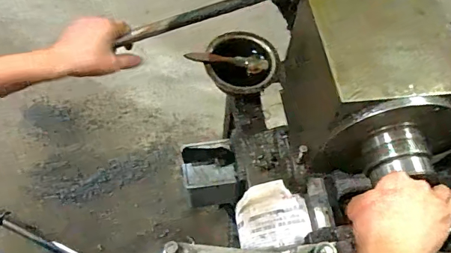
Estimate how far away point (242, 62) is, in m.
0.749
